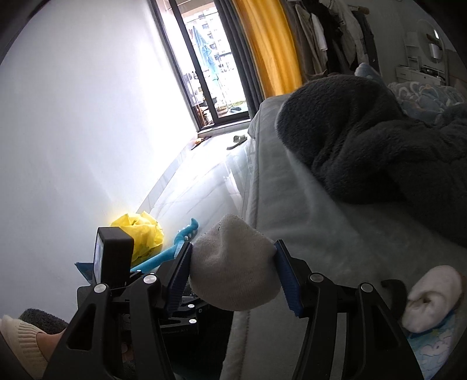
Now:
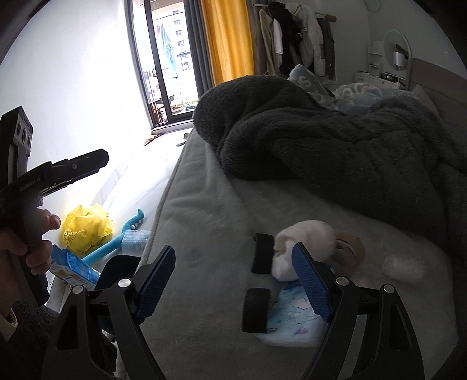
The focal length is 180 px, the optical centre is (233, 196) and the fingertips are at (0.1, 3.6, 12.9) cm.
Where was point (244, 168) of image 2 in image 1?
[357, 192]
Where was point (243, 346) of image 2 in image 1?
out of view
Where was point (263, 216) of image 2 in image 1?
[382, 253]
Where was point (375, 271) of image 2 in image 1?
out of view
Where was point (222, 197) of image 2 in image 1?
[337, 231]
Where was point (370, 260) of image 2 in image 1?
out of view
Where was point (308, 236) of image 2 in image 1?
[451, 290]
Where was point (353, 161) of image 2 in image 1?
[455, 188]
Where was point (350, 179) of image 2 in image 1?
[453, 209]
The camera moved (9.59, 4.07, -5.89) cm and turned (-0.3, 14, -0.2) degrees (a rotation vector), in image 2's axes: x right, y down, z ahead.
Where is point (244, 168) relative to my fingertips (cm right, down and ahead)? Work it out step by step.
Same point in image 1: (357, 192)
Lens distortion: too large to triangulate
Depth by eye ≈ 29.8 cm
Right of the camera = (x − centre x) × depth ÷ focal length = (244 − 233) × 29.8 ÷ 180 = 1.8 cm
Down from the camera = (y − centre y) × depth ÷ focal length = (168 − 196) × 29.8 ÷ 180 = -4.6 cm
From the fingertips = (right, down, depth) − fingertips = (1.8, -4.6, 29.8) − (0.1, 3.6, 12.9) = (1.7, -8.2, 16.9) cm
Between the fingers? no
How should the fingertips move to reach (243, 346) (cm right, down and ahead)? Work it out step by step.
Same point in image 1: out of view, so can't triangulate
Depth by eye ≈ 11.6 cm
Right of the camera ≈ 0.9 cm
Down from the camera ≈ 13.0 cm
From the fingertips = (right, down, depth) − fingertips = (0.9, 13.0, 11.6) − (0.1, 3.6, 12.9) = (0.8, 9.4, -1.3) cm
Between the fingers? no
